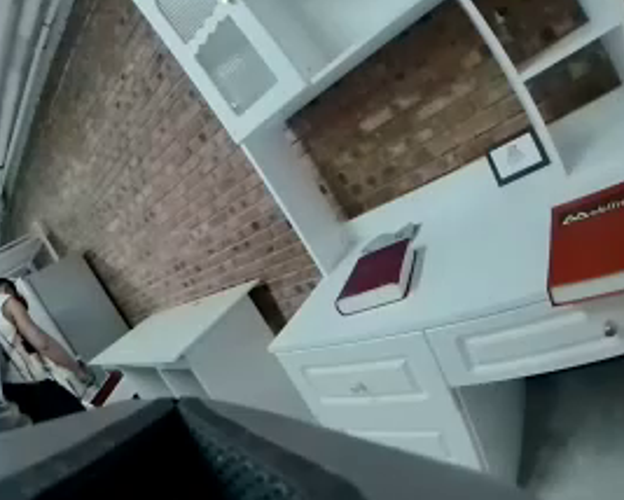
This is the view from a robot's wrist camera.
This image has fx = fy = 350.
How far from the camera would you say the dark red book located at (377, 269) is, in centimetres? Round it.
~88 cm.
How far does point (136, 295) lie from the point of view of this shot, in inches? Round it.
~94 in.
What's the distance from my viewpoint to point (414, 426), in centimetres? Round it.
~80 cm.
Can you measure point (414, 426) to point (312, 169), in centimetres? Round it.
~93 cm.
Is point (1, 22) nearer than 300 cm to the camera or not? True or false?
True.
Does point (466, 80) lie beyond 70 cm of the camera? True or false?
True.
